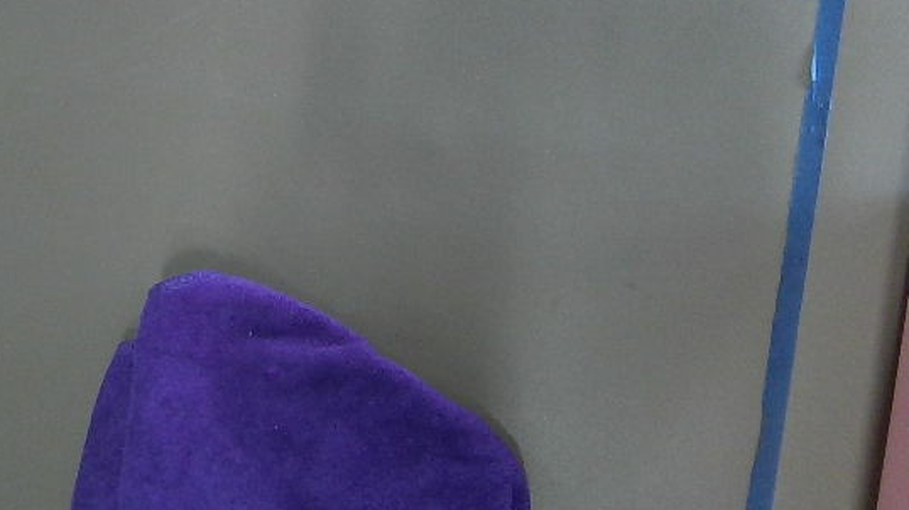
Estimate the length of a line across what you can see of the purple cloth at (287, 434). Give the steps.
Actual size ≈ 18.5 cm
Edge pixels: (88, 434), (494, 434)
Size in pixels = 494 − 88 = 406 px
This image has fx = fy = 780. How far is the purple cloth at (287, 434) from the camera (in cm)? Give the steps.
Depth = focal length × actual size / size in pixels = 780 × 18.5 / 406 = 35.5 cm
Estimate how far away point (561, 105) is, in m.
0.340
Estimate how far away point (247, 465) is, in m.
0.348
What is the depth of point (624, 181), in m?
0.336
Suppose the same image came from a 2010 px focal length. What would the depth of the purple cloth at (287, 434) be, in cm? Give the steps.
Depth = focal length × actual size / size in pixels = 2010 × 18.5 / 406 = 91.6 cm
